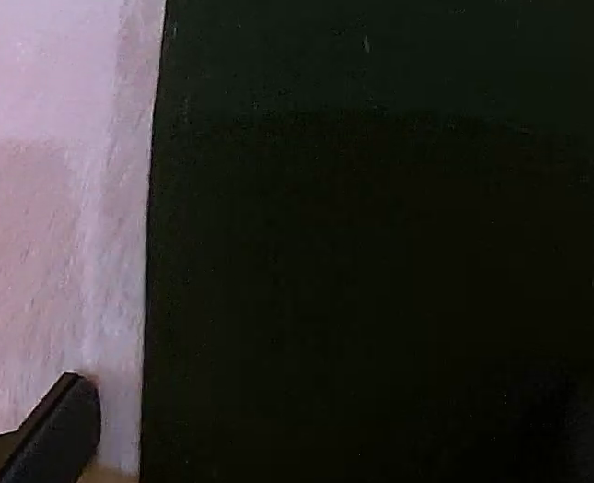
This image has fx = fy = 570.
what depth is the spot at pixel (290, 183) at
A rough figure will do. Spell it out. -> twelve centimetres
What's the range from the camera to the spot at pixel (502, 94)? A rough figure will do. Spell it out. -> thirteen centimetres
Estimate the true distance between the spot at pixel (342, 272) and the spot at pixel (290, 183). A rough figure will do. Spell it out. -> two centimetres
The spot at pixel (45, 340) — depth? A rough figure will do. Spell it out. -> eleven centimetres
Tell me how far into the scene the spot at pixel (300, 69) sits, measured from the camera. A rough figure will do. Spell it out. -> twelve centimetres
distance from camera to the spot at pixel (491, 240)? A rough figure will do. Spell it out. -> twelve centimetres
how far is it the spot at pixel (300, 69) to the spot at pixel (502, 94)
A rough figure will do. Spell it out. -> five centimetres
